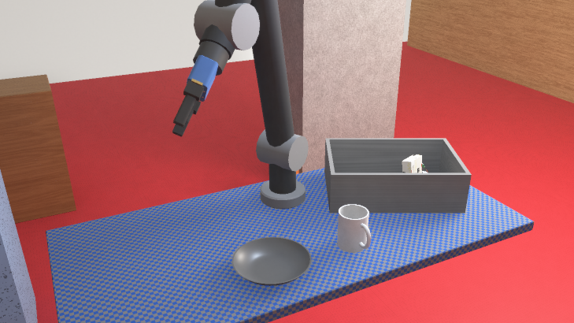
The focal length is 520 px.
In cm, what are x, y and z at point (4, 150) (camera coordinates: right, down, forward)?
(-140.3, -5.6, 258.9)

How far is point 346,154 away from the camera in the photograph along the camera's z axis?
1636mm

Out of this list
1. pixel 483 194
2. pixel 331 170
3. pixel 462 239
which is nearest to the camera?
pixel 462 239

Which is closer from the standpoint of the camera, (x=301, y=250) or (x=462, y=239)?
(x=301, y=250)

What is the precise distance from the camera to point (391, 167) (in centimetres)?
165.4

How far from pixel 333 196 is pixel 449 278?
115.5 cm

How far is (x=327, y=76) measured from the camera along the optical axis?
283.2 cm

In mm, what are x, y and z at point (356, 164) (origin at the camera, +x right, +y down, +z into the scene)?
(223, 9, 1651)

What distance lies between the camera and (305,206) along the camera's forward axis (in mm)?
1474

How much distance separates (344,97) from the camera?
9.631ft

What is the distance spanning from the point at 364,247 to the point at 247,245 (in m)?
0.283

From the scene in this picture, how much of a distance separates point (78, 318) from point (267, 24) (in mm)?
765

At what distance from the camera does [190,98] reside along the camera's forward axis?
1.070m

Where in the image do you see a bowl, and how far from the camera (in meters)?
[272, 261], 1.232 meters

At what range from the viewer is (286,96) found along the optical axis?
4.380 ft

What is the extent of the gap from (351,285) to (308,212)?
328mm

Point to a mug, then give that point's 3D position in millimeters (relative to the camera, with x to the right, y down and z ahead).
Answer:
(353, 228), at (162, 162, 1238)

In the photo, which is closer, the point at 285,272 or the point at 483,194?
the point at 285,272

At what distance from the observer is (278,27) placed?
4.060 ft
